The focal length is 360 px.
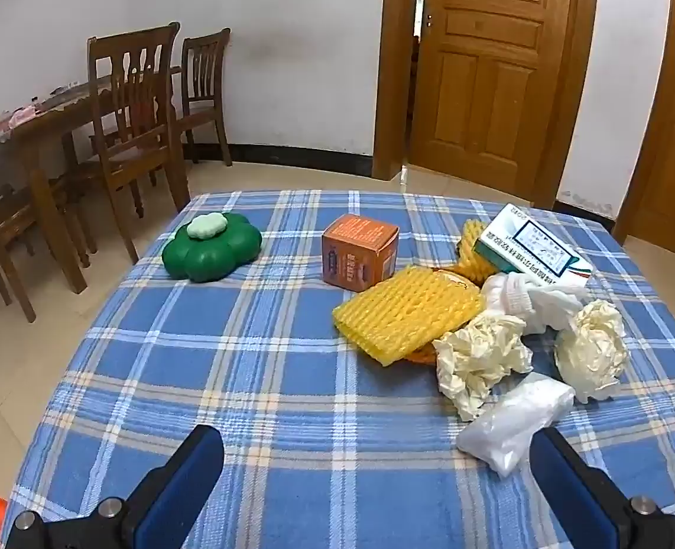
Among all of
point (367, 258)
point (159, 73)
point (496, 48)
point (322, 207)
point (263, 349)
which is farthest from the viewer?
point (496, 48)

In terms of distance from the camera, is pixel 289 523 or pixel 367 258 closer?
pixel 289 523

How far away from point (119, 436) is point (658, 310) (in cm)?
48.2

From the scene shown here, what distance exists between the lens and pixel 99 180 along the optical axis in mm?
1142

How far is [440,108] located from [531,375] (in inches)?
80.49

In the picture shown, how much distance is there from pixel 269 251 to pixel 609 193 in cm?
180.0

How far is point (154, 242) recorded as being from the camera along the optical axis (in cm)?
37.3

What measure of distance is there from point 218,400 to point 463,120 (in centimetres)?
205.9

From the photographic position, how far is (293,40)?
1.712 m

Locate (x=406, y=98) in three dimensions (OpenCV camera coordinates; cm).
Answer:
(36.3, -101.2, 187.4)

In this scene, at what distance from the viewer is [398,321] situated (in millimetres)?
216

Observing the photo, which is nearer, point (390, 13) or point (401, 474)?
point (401, 474)

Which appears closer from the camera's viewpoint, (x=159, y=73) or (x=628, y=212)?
(x=159, y=73)

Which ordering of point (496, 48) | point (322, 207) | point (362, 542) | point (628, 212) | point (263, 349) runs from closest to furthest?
point (362, 542) → point (263, 349) → point (322, 207) → point (628, 212) → point (496, 48)

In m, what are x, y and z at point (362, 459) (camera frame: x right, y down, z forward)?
(0.012, 0.098, 0.176)

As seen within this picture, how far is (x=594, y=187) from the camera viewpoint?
143.7cm

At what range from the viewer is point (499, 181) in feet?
6.183

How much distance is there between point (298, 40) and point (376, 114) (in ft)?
2.064

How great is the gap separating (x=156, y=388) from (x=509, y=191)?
2066 millimetres

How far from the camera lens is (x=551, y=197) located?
1.577 m

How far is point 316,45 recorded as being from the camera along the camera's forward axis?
168.6 centimetres

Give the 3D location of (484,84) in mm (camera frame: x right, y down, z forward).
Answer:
(757, -1063, 1675)

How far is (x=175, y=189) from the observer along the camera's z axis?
1537 mm
